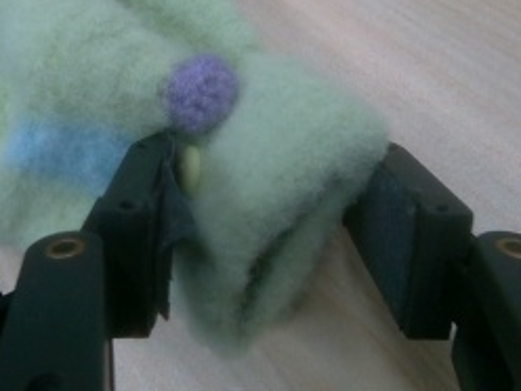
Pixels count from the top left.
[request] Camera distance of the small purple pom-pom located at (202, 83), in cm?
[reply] Its depth is about 9.2 centimetres.
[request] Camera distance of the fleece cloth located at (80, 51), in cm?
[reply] Its depth is about 10.9 centimetres.
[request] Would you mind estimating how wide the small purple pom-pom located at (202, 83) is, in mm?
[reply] I'd put it at 16 millimetres.
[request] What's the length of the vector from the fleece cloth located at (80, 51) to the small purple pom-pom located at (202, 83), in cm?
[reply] About 3.6 centimetres, straight-line.
